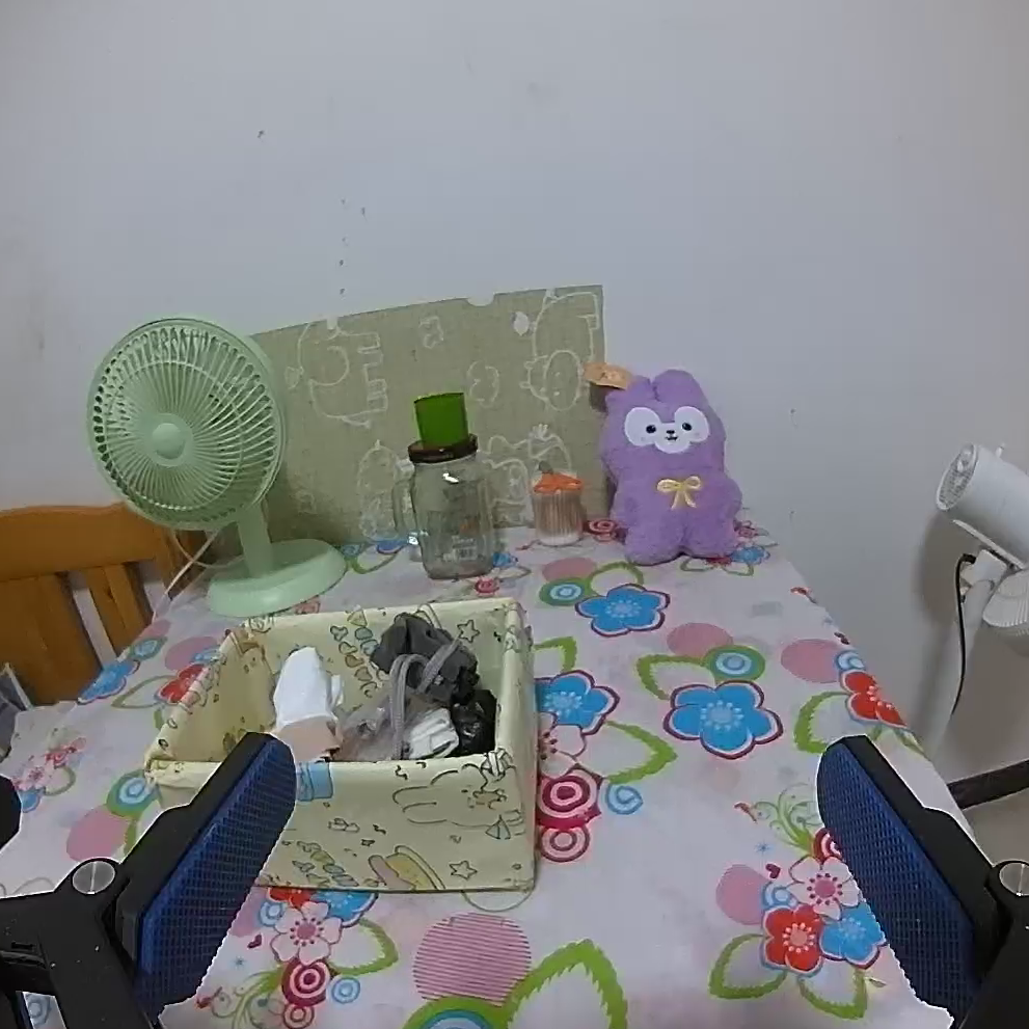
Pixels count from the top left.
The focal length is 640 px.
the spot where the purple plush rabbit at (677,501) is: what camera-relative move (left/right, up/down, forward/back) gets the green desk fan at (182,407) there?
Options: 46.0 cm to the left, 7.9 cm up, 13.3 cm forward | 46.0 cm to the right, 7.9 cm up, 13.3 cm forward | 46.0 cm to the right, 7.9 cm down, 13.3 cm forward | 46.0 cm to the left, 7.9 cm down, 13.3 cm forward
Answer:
46.0 cm to the right, 7.9 cm down, 13.3 cm forward
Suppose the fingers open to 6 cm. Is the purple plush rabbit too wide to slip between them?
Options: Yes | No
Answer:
Yes
